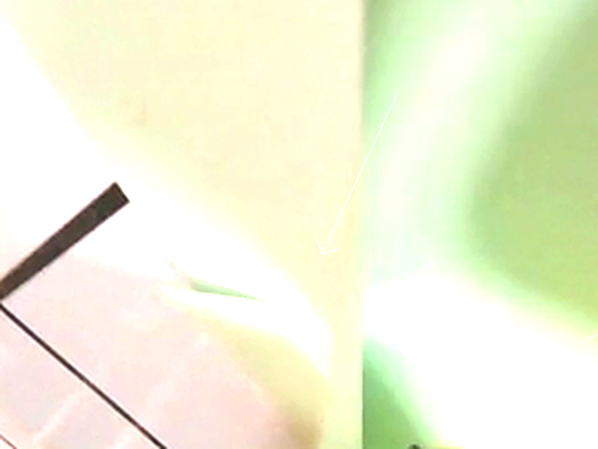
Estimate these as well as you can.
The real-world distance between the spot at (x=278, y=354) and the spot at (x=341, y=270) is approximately 3.4 cm.
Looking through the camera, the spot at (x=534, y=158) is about 8.1 cm away.
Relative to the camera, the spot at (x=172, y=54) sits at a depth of 10.1 cm.
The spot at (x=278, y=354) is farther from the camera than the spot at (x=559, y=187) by 6.0 cm.
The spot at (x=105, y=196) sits 13.5 cm from the camera.
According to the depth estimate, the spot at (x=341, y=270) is 11.2 cm from the camera.
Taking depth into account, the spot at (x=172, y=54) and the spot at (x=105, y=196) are 4.0 cm apart.
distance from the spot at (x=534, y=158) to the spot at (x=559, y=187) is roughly 0.4 cm
